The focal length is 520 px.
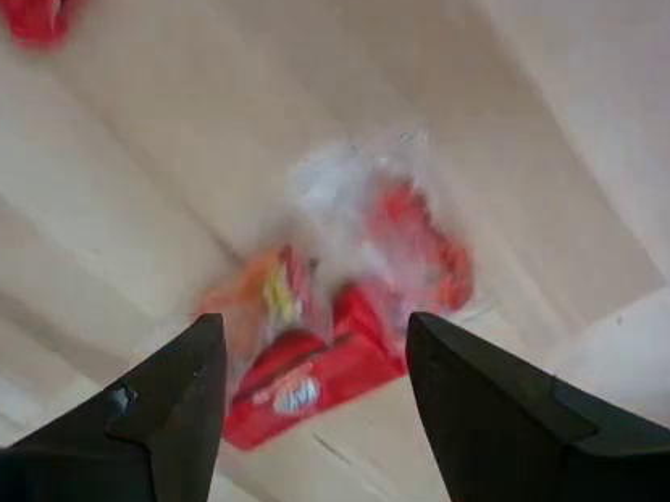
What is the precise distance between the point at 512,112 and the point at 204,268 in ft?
0.329

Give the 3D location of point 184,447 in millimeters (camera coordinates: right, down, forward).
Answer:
(-20, 27, 69)

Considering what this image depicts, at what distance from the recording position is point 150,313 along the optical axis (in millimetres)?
176

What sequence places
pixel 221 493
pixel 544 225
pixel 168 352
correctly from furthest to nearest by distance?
pixel 221 493, pixel 544 225, pixel 168 352

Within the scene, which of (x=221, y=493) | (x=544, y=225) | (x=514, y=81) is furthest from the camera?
(x=221, y=493)

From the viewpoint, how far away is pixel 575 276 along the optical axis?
0.540 ft

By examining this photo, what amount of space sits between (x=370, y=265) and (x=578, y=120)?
0.221 feet

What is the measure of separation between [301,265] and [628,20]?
0.102m

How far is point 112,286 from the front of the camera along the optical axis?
171 mm

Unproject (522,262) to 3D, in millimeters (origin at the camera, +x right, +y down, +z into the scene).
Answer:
(55, 3, 162)

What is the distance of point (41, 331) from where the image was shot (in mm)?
183

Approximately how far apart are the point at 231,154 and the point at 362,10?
0.051m

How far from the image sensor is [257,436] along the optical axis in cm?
18.9

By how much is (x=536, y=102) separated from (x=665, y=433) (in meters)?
0.093

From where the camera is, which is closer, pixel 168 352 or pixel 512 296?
pixel 168 352

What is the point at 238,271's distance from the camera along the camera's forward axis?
0.546 feet

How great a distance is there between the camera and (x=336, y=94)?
0.137 meters

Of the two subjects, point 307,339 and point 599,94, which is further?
point 307,339

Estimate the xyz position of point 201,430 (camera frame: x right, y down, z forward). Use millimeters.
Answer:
(-20, 27, 77)

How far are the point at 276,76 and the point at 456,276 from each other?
3.03 inches

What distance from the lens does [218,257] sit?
0.164 meters

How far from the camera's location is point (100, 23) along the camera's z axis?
12.8 centimetres
